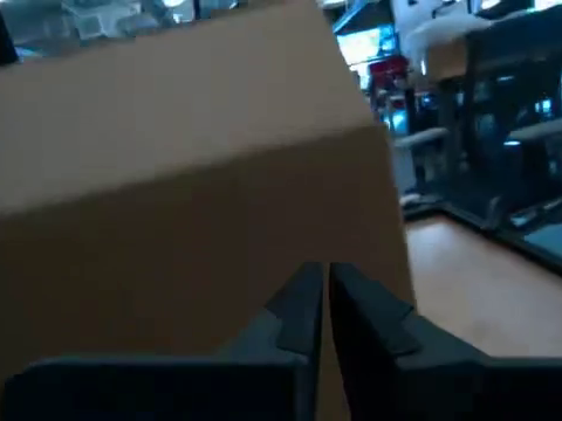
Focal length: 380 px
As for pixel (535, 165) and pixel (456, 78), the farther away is pixel (456, 78).
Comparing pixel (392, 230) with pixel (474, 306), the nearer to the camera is pixel (392, 230).
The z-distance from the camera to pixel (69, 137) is 196mm.
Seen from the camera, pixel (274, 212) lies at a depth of 179mm.
